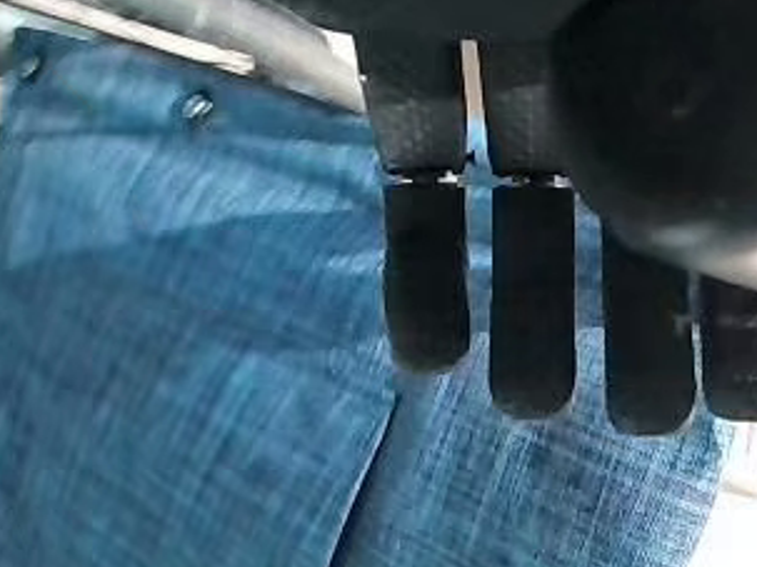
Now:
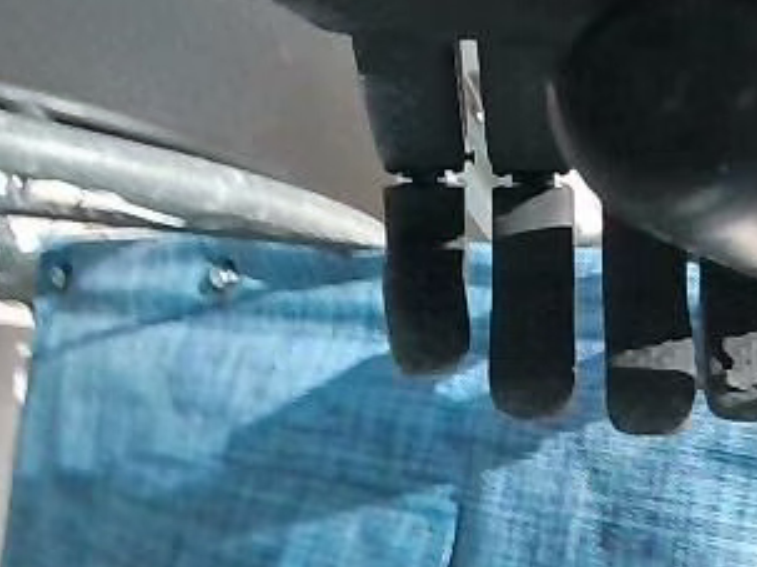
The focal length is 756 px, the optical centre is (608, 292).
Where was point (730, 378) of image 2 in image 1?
moved
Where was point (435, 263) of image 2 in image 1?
moved
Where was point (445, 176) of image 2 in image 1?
on the gripper
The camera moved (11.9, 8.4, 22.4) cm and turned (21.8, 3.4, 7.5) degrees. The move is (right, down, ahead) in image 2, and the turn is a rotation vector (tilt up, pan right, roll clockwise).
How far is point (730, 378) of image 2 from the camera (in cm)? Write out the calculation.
In image 1: it moved, so can't triangulate
Depth by eye ≈ 14.3 cm
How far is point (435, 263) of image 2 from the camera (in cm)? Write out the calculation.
In image 1: it moved, so can't triangulate
Depth by eye ≈ 14.6 cm
